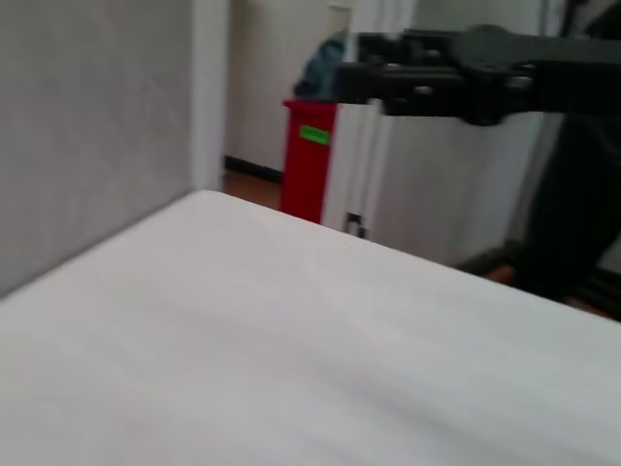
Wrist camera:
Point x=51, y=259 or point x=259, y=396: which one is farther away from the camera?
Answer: point x=51, y=259
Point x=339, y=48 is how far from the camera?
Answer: 177.4cm
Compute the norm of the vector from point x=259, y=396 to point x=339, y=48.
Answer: 148.0cm
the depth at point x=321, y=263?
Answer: 67.1cm
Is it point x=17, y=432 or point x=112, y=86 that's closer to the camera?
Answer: point x=17, y=432
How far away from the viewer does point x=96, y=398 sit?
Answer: 44.7cm
